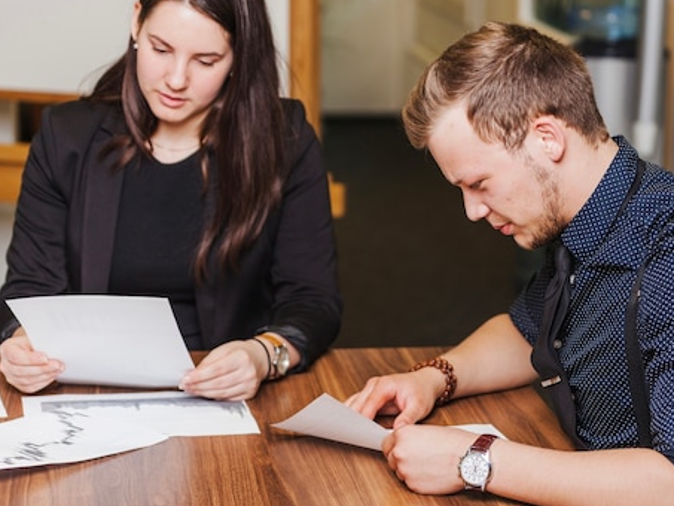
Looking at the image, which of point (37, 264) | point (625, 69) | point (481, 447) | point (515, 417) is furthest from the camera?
point (625, 69)

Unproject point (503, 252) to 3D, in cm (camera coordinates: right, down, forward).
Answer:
(73, 0, 588)

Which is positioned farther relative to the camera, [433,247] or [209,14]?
[433,247]

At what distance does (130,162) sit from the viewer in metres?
2.51

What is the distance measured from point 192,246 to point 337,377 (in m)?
0.47

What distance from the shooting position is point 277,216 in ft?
8.27

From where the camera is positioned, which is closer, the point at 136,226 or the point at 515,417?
the point at 515,417

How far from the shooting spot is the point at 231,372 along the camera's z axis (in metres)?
2.05

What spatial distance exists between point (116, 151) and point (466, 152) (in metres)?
0.91

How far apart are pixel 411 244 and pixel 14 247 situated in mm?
3595

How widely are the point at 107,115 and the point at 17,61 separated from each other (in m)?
0.96

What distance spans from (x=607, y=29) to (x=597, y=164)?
333 cm

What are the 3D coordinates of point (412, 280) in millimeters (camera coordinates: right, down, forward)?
(306, 111, 5422)

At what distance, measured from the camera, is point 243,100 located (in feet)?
8.08

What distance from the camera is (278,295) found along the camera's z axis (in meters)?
2.52

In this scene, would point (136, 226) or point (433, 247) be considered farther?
point (433, 247)

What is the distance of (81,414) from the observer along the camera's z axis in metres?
1.96

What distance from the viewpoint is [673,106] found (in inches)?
195

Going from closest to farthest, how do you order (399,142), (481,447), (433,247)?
1. (481,447)
2. (433,247)
3. (399,142)

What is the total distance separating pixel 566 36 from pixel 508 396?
12.3 ft

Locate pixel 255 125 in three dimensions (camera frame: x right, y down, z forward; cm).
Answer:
(-15, -23, 247)

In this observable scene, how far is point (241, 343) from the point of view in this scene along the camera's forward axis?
2147 mm

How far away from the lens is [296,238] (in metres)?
2.52
